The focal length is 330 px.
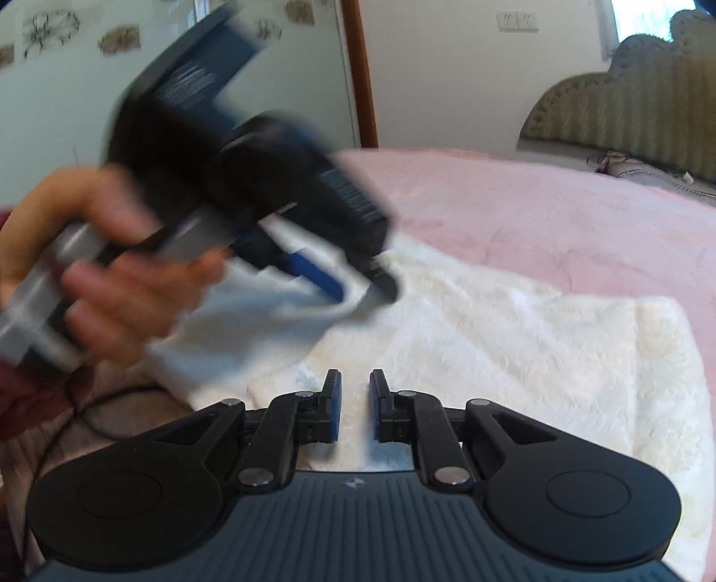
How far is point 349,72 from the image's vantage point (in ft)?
4.510

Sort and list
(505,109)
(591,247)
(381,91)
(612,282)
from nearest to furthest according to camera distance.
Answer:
(612,282) < (591,247) < (505,109) < (381,91)

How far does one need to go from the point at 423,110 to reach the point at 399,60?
0.897 ft

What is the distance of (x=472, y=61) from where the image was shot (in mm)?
1077

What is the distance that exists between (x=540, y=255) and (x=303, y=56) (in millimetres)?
1340

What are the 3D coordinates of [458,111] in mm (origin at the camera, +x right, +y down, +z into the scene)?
(414, -819, 1246)

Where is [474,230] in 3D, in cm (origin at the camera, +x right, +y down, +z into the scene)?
(14.4, -8.9, 40.8)

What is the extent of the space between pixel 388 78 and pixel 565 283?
145.4 centimetres

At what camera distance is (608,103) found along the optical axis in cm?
83.2

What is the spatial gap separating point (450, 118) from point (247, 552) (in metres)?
1.559

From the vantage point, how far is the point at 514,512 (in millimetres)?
44

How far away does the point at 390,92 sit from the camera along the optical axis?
1361mm

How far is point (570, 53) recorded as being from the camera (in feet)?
2.723

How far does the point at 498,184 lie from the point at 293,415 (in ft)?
1.824

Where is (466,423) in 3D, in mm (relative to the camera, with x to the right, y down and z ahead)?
(29, 35, 87)

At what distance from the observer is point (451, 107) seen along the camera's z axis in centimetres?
125.4

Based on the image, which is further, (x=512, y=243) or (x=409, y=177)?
(x=409, y=177)

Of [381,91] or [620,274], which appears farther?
[381,91]

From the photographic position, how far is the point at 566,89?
908 mm

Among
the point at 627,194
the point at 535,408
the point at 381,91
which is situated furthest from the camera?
the point at 381,91

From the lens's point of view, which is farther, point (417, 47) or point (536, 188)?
point (417, 47)

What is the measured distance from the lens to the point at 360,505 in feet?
0.161

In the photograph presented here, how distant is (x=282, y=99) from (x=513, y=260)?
1.183 m
